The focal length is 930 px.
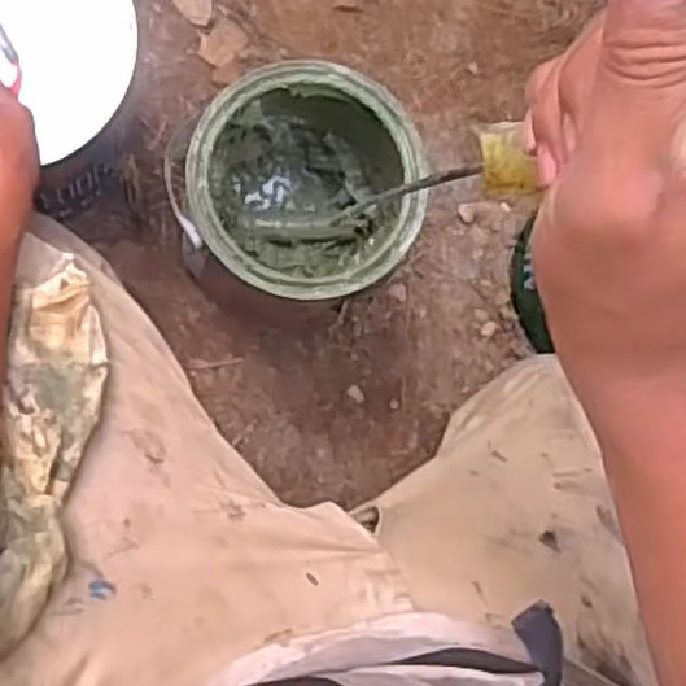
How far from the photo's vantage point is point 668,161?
0.750 feet

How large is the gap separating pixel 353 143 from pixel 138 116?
7.66 inches

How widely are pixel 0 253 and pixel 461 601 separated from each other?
31.9cm

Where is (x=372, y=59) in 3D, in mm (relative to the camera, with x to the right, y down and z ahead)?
(26, -258, 841)

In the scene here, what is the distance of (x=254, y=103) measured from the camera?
2.130ft

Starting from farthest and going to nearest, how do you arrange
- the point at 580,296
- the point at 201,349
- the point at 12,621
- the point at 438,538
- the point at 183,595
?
the point at 201,349, the point at 438,538, the point at 183,595, the point at 12,621, the point at 580,296

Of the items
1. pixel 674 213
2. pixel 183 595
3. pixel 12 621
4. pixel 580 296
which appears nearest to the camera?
pixel 674 213

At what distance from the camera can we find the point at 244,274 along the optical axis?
620mm

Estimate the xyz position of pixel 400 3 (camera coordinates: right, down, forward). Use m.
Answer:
(0.051, -0.309, 0.841)

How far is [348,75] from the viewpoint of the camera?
643 millimetres

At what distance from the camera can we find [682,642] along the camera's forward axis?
0.34m

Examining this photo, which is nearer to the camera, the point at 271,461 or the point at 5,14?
the point at 5,14

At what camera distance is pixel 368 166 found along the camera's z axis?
75.0 cm

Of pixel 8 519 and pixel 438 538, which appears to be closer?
pixel 8 519

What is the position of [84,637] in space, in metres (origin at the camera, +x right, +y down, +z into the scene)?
(-0.126, 0.143, 0.453)

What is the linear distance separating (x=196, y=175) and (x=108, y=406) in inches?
7.62

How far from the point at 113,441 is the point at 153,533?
54 mm

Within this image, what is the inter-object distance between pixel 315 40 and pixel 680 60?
0.65m

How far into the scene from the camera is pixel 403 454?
82.9cm

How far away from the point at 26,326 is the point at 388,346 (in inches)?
15.65

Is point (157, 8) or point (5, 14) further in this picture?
point (157, 8)

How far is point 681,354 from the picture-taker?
0.904 ft

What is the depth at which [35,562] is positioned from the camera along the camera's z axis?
43.0 cm
